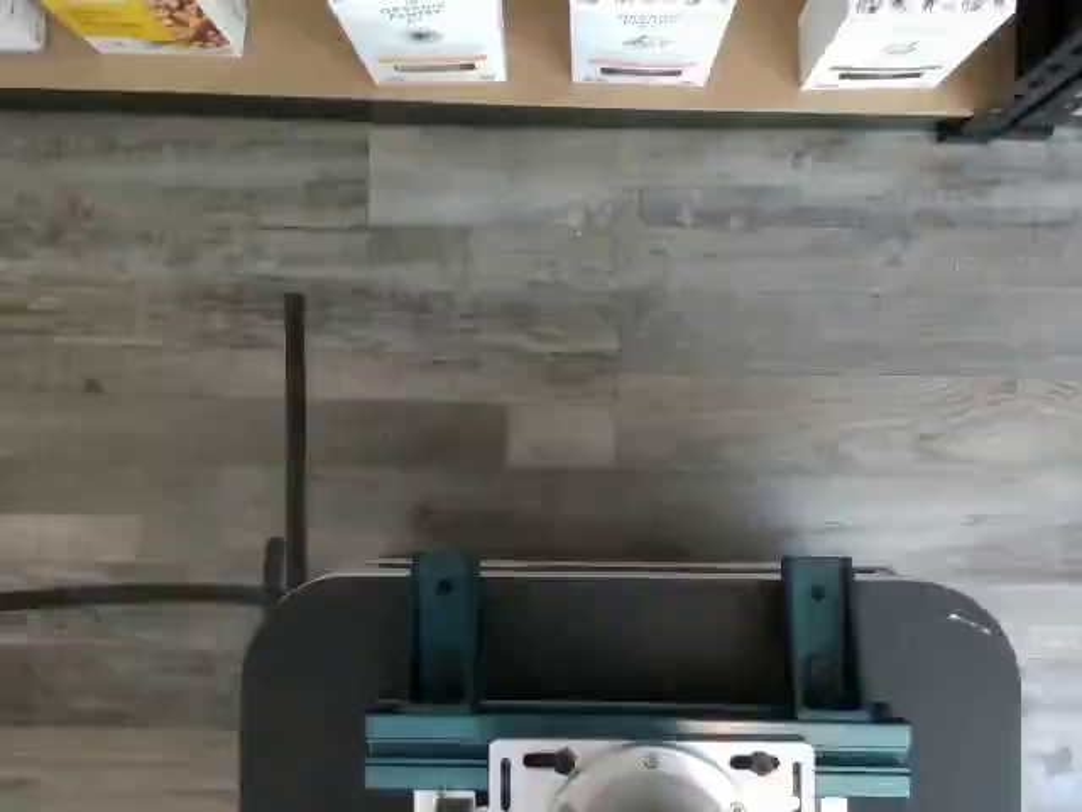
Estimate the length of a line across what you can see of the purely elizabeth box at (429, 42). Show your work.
Actual size: about 12.2 cm
Opposite edges: (350, 42), (502, 42)
Size in the image = 502 - 350 = 152 px
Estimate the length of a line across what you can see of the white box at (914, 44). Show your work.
Actual size: about 14.7 cm
Opposite edges: (800, 44), (979, 44)
Size in the image = 979 - 800 = 179 px
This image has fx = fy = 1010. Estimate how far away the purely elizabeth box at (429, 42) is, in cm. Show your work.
Distance from the camera = focal length * actual size / size in the image = 1010 * 12.2 / 152 = 81.1 cm
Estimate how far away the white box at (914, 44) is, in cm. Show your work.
Distance from the camera = focal length * actual size / size in the image = 1010 * 14.7 / 179 = 82.9 cm
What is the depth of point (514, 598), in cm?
67.0
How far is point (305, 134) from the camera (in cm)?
100.3
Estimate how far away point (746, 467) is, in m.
0.987
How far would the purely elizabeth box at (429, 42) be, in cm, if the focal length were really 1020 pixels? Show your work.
Distance from the camera = focal length * actual size / size in the image = 1020 * 12.2 / 152 = 81.9 cm
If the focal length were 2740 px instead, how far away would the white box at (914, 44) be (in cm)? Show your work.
Distance from the camera = focal length * actual size / size in the image = 2740 * 14.7 / 179 = 225.0 cm
